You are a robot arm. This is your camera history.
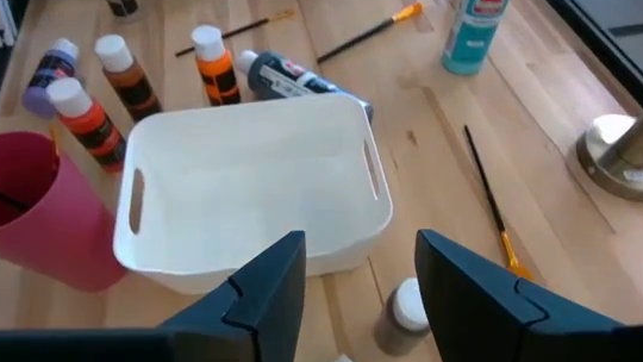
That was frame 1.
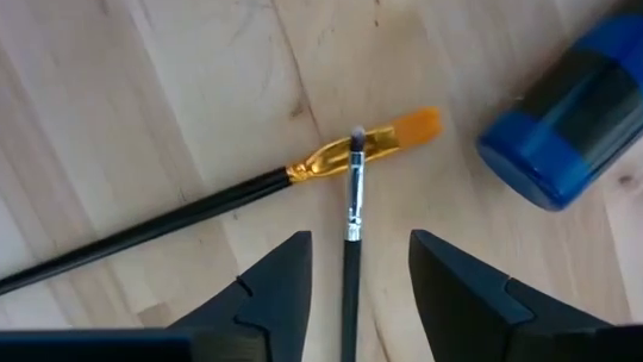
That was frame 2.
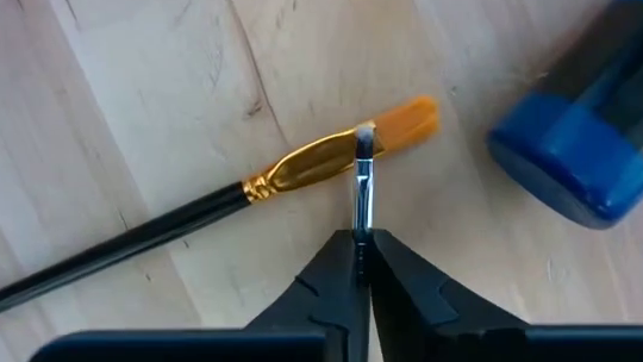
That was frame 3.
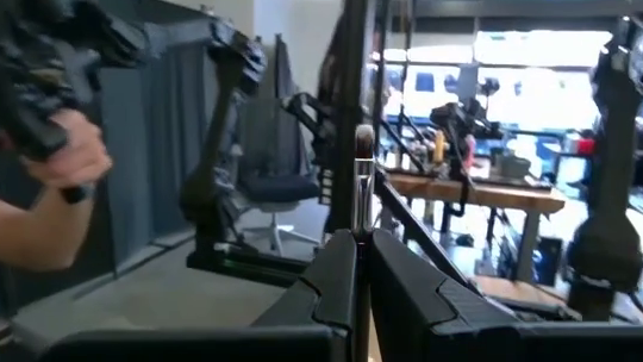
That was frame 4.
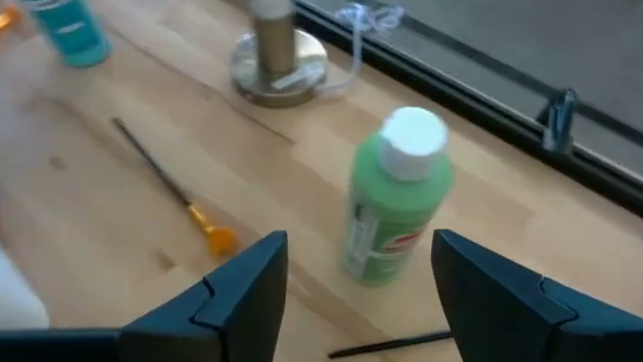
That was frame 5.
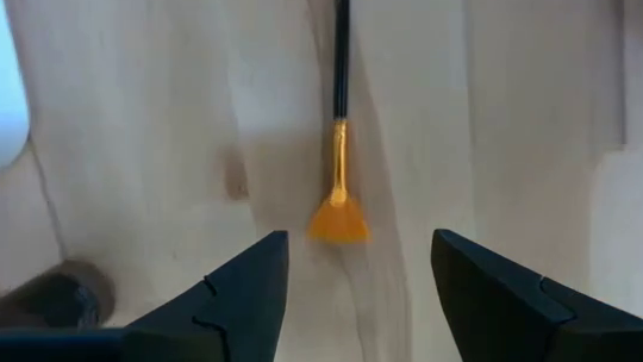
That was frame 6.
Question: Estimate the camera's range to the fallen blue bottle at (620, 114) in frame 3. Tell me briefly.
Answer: 6.8 cm from the camera.

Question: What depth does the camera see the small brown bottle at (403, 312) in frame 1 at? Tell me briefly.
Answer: 21.9 cm, roughly.

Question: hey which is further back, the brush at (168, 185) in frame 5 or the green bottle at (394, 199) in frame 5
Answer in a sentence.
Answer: The brush is deeper.

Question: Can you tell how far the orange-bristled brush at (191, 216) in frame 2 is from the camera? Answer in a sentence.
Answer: Its depth is about 13.6 cm.

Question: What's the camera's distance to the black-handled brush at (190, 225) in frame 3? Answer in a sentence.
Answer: It's roughly 10.7 cm from the lens.

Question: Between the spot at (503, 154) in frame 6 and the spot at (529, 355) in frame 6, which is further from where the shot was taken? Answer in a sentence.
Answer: That would be the spot at (503, 154) in frame 6.

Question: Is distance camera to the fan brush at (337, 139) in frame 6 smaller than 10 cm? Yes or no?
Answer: no

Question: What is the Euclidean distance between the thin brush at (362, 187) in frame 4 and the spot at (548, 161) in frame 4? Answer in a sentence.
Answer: It comes to 435.1 cm.

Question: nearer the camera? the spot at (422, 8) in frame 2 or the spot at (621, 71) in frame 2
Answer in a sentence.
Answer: Pretty sure it's the spot at (621, 71) in frame 2.

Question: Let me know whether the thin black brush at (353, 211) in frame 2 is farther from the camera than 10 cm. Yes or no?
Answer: yes

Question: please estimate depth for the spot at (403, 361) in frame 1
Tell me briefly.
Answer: Close to 29.4 cm.

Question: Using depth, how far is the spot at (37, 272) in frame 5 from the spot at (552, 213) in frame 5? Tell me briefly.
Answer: Looks like 41.7 cm.

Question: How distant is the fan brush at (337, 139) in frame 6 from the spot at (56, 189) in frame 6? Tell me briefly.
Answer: Estimated: 12.0 cm.

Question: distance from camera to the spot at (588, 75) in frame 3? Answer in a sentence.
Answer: The spot at (588, 75) in frame 3 sits about 7.3 cm away.

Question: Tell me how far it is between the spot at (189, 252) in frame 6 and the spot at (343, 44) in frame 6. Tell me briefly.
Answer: roughly 10.4 cm

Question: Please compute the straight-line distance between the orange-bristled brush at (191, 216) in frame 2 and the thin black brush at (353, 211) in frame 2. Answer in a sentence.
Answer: I'd say 5.6 cm.

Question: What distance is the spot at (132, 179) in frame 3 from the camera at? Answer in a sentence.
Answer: It's about 10.9 cm away.

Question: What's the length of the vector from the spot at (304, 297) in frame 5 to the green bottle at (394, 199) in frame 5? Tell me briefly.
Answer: Roughly 14.3 cm.

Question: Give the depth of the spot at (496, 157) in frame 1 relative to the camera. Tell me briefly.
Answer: 39.8 cm from the camera.

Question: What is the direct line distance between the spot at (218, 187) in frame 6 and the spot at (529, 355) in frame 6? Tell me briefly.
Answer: Just about 12.4 cm.

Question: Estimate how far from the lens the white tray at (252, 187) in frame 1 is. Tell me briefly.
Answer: About 38.0 cm.

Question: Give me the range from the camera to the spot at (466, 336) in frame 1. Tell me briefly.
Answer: Close to 7.7 cm.

